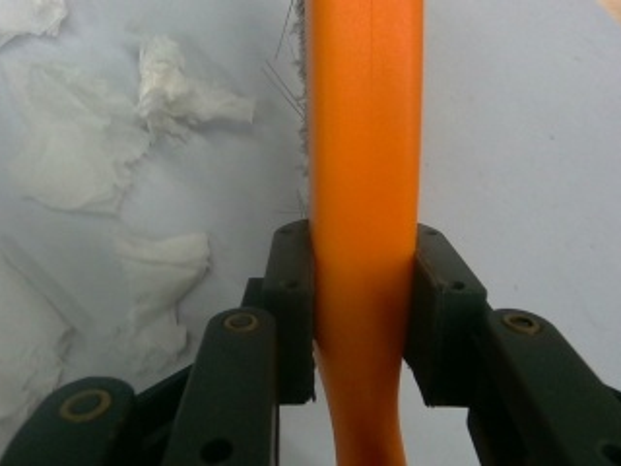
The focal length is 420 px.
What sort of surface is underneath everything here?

It's a plain, pale surface that looks white or light grey.

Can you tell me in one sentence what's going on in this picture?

A dark two-fingered gripper is holding a long orange object with bristles along one side, with crumpled white scraps lying nearby.

How far does the camera sit from the brush at 363,136? Measure in cm.

Approximately 8.1 centimetres.

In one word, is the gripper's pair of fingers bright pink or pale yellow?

Neither

Can you tell how far the white paper scraps at 72,164 is from the camera? Measure in cm.

I'd estimate 15.6 centimetres.

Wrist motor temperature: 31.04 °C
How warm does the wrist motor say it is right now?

The wrist motor reads 31.04 °C.

